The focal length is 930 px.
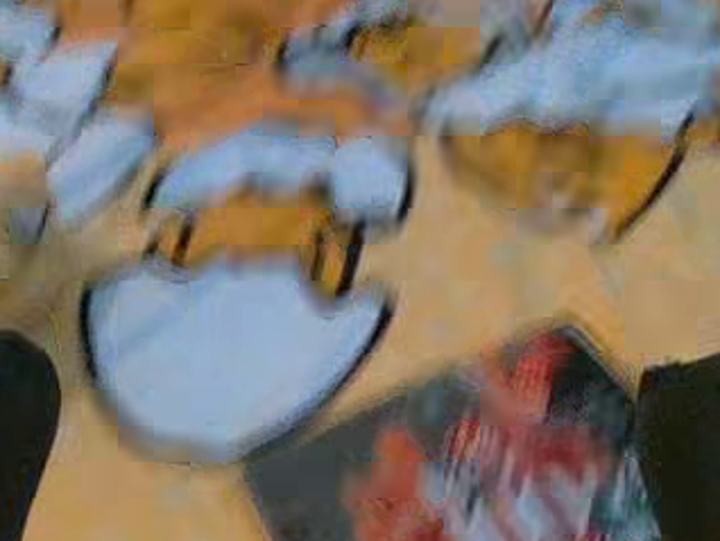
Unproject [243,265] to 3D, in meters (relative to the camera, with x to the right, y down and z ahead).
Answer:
(-0.053, -0.001, 0.417)

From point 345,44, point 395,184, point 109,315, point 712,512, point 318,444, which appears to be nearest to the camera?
point 712,512

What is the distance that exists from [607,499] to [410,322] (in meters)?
0.113

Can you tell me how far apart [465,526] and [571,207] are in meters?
0.201

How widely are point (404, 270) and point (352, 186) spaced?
72mm

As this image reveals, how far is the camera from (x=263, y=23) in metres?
0.656

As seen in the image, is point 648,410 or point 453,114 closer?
point 648,410

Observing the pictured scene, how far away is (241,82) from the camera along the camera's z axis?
57.6 cm

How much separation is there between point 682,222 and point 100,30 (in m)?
0.428

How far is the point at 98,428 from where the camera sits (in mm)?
342

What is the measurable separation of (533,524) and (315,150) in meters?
0.260

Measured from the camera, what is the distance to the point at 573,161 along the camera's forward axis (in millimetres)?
489

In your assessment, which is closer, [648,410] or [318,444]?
[648,410]

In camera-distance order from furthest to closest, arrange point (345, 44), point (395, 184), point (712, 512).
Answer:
point (345, 44), point (395, 184), point (712, 512)

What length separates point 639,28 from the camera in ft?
2.071

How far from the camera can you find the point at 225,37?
0.635 meters

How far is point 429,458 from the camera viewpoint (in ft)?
1.047

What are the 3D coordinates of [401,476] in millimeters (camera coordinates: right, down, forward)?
(14, 71, 316)

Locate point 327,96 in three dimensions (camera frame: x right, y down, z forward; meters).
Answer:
(-0.021, -0.103, 0.561)

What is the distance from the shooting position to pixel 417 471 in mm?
316

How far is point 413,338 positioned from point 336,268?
5.7cm

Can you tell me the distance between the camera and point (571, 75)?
0.574 meters
